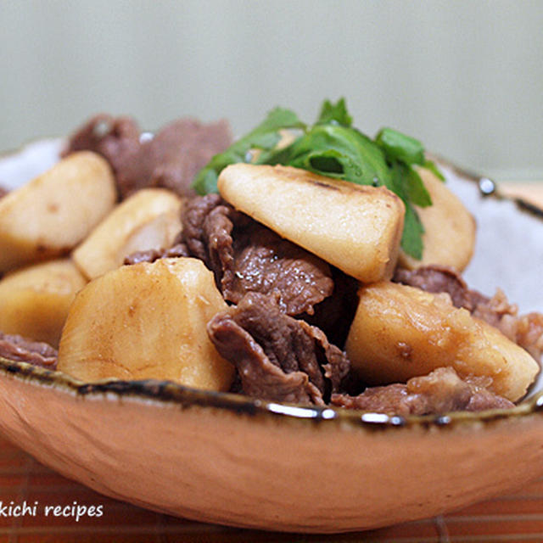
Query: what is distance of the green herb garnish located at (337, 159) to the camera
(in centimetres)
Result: About 29.5 centimetres
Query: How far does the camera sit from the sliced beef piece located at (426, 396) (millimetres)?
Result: About 246 millimetres
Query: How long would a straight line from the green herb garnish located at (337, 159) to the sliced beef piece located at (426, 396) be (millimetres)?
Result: About 78 millimetres
